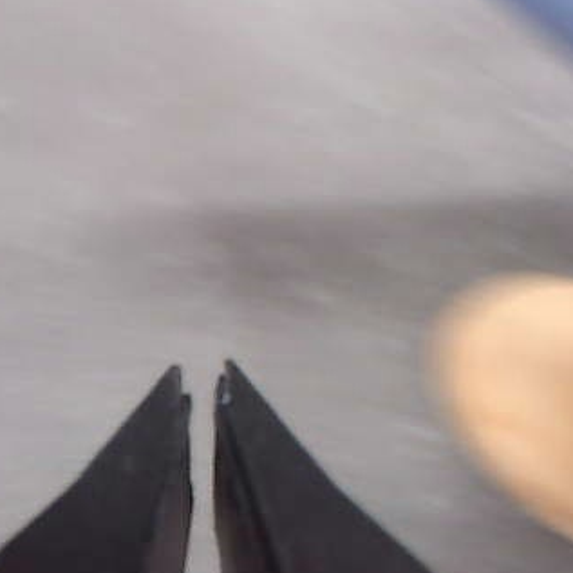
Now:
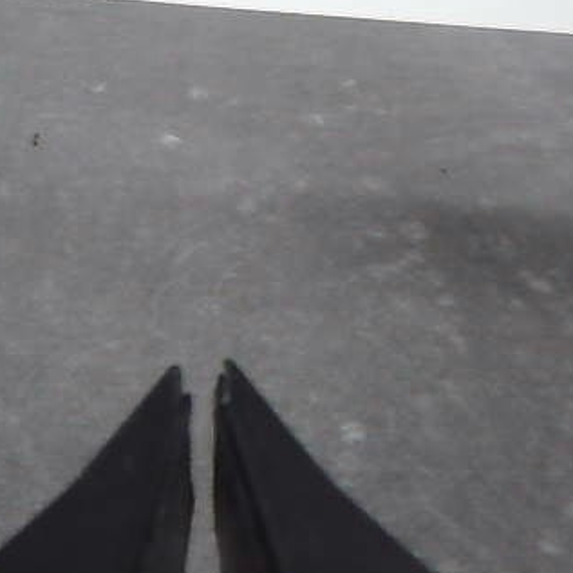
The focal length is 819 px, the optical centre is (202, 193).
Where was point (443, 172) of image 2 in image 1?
[239, 171]
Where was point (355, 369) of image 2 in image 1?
hidden
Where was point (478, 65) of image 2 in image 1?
[273, 27]
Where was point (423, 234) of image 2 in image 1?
[220, 250]
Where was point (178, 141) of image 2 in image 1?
out of view
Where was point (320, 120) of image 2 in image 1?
[123, 121]
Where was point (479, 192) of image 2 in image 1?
[271, 190]
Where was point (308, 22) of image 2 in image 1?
out of view
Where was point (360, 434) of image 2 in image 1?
hidden
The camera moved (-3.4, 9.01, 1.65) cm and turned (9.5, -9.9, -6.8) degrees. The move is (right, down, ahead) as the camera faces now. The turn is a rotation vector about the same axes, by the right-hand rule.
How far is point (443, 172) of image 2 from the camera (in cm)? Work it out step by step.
Same point in image 1: (239, 171)
Lens distortion: small
Without the rotation = (239, 171) rotated by (-9.5, 9.9, 6.8) degrees = (379, 322)
Parallax in y = 322 - 172 = 150 px
Pixels from centre = 322 - 193 = 129 px
Depth = (focal length × move down - pixels from centre × move ahead) / parallax = (819 × 9.01 - 129 × 1.65) / 150 = (7379.19 - 212.85) / 150 = 7166.34 / 150 = 47.8 cm
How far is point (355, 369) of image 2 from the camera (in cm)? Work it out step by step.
Same point in image 1: hidden, so can't triangulate
Depth by eye ≈ 32.2 cm
